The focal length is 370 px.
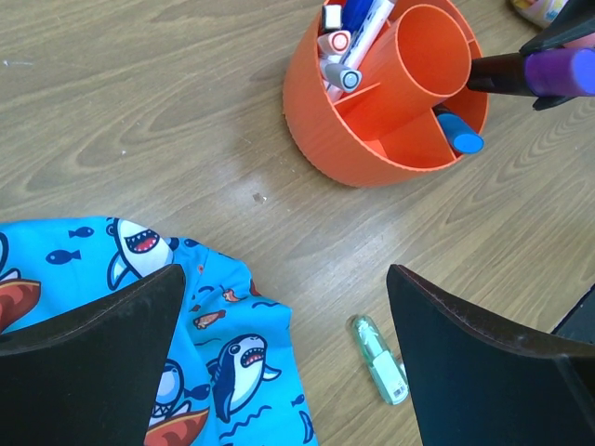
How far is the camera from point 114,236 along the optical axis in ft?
0.79

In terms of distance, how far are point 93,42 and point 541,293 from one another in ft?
1.67

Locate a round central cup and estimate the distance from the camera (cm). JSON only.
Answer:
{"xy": [437, 42], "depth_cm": 25.7}

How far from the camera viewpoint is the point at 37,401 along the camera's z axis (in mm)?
68

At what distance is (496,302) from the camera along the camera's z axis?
15.50 inches

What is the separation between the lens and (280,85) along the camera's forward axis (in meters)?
0.32

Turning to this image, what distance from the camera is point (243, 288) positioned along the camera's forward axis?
0.894 feet

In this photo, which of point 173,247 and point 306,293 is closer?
point 173,247

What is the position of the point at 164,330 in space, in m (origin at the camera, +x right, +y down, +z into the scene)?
(-0.048, 0.037, 0.129)

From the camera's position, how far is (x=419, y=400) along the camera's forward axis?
11.2cm

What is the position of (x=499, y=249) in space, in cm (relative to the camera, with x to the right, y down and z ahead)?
(22.2, 2.4, 40.2)

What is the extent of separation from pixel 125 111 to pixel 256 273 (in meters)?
0.16

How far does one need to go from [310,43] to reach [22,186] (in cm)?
21.9

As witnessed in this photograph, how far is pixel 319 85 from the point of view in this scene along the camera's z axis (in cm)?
23.3

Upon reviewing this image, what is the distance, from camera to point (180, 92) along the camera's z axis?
11.49 inches

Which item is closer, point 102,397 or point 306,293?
point 102,397

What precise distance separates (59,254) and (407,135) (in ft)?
0.86

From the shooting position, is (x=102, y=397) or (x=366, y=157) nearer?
(x=102, y=397)
